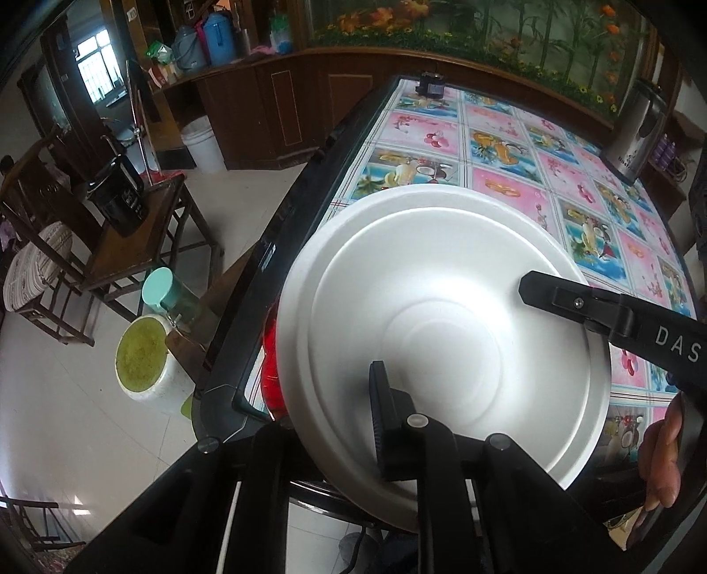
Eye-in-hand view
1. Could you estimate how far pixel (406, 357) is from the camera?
5.4 in.
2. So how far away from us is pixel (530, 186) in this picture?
12.3 in.
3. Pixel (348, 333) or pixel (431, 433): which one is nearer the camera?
Pixel (431, 433).
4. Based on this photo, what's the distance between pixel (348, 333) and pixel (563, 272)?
4.7 in.
